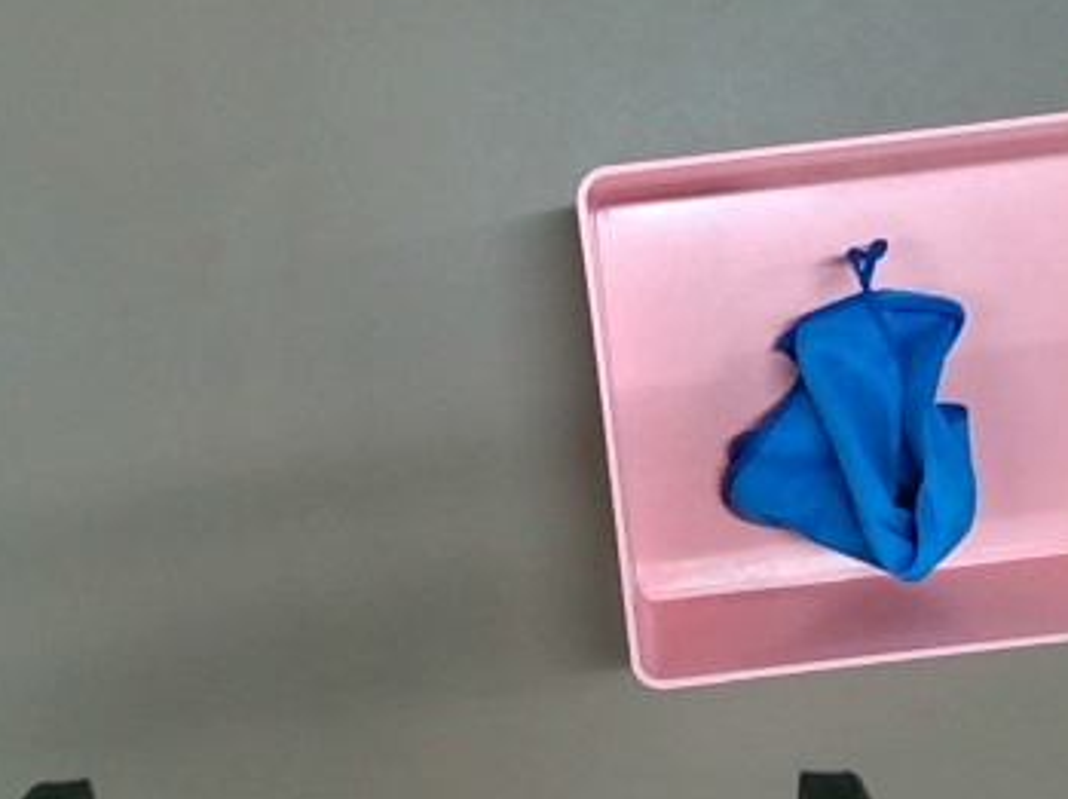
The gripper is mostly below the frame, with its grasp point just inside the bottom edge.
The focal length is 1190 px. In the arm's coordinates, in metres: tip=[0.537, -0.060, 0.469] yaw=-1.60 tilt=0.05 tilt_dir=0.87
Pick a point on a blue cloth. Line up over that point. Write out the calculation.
Blue cloth: pixel (858, 466)
Spot straight below the gripper: (536, 404)
Offset right in the image ≈ 0.156 m
Offset up in the image ≈ -0.024 m
Image right, in the arm's axes = (cos(yaw), sin(yaw)) = (cos(-1.60), sin(-1.60)) = (-0.029, -1.000)
Image up, in the arm's axes = (-sin(yaw), cos(yaw)) = (1.000, -0.029)
Move = offset right × image right + offset up × image up = 0.156 × (-0.029, -1.000) + (-0.024) × (1.000, -0.029) = (-0.029, -0.155) m
Goal = tip + move = (0.537, -0.060) + (-0.029, -0.155) = (0.508, -0.215) m
Length of the move = √((-0.029)² + (-0.155)²) = 0.158 m
Lined up to begin with (within 0.02 m)? 0.158 ≥ 0.02, so no
